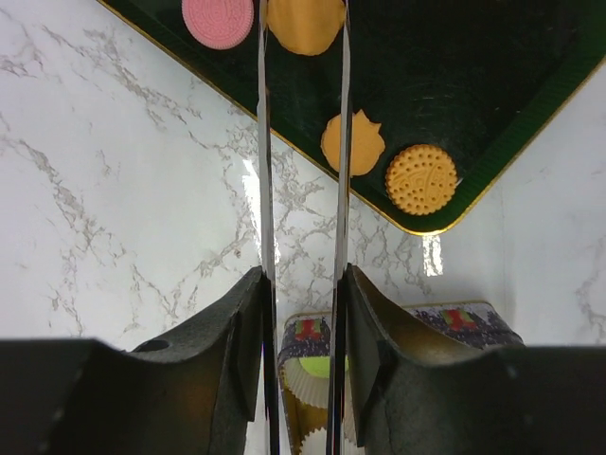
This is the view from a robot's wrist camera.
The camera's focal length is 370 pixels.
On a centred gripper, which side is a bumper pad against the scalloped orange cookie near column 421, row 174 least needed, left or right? left
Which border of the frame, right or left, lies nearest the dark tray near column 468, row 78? right
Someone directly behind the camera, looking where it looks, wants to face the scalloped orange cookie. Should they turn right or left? right
